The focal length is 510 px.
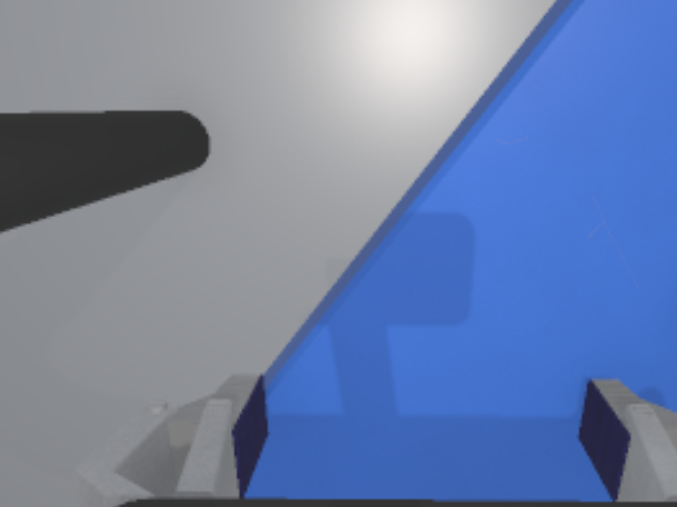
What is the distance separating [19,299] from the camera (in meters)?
0.946

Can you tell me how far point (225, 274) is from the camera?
896 millimetres

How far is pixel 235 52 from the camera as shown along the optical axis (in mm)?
804

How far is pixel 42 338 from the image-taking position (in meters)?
0.962

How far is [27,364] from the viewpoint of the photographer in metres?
0.980

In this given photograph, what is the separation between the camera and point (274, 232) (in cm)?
86.8

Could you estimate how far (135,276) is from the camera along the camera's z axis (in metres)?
0.914

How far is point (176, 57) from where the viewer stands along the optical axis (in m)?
0.816
